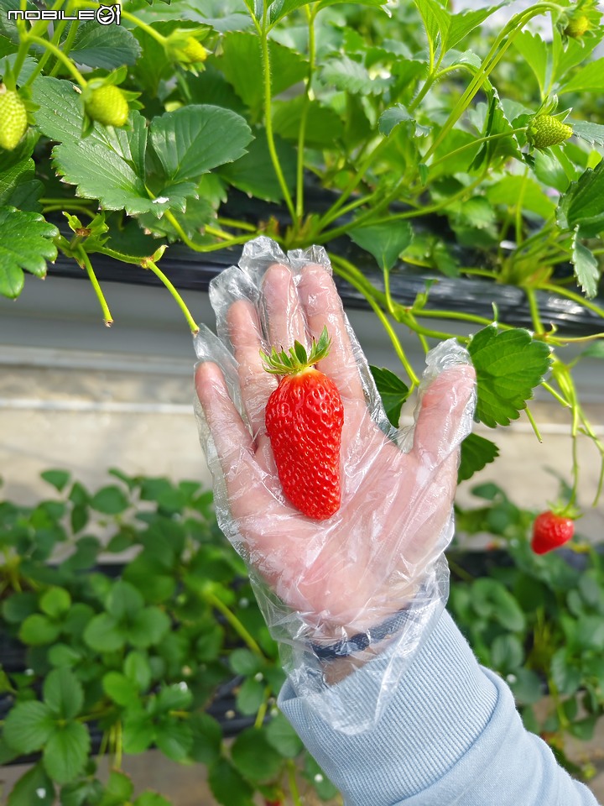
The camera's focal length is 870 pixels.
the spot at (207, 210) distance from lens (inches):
18.0
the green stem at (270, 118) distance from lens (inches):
18.0
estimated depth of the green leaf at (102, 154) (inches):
15.6
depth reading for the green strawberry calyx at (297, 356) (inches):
16.3
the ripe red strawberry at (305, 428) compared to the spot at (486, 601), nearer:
ripe red strawberry at (305, 428)
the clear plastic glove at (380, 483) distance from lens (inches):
18.0
